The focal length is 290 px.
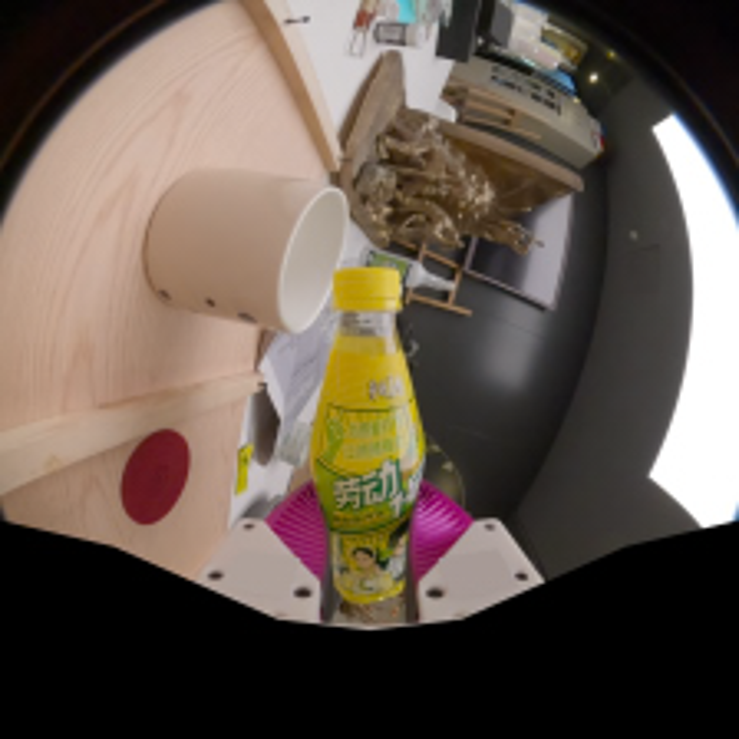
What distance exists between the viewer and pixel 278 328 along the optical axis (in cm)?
13.5

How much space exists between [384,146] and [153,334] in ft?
1.18

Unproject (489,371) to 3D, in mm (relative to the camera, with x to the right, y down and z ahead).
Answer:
(1051, 22, 2384)

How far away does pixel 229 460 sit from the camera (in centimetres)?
31.1

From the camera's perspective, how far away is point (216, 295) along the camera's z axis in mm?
118

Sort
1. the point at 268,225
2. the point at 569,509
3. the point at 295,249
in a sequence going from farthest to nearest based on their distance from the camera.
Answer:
the point at 569,509, the point at 295,249, the point at 268,225

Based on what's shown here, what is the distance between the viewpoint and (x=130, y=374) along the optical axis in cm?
13.0

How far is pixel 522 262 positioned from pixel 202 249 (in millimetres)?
2597

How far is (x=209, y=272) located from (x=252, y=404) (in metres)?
0.27

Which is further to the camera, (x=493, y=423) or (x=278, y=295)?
(x=493, y=423)

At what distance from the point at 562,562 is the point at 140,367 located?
271.2 cm

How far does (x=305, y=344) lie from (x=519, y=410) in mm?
2513

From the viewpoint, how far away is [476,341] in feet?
7.71

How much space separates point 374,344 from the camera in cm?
10.8

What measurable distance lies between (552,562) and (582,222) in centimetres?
323.3

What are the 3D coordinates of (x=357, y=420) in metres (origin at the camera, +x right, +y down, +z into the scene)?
(-0.004, 0.019, 0.106)

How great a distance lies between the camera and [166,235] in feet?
0.34

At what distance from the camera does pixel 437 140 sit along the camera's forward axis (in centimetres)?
36.0

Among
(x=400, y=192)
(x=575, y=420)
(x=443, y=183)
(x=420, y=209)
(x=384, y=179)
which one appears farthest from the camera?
(x=575, y=420)

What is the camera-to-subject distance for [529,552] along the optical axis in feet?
6.56

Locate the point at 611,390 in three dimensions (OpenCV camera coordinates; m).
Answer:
(2.068, 0.192, 1.790)

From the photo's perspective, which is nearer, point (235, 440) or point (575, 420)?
point (235, 440)

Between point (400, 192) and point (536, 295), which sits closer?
point (400, 192)
